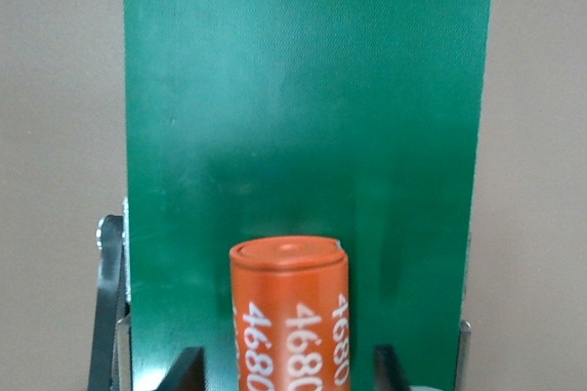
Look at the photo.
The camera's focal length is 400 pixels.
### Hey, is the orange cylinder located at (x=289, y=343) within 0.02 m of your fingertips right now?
No.

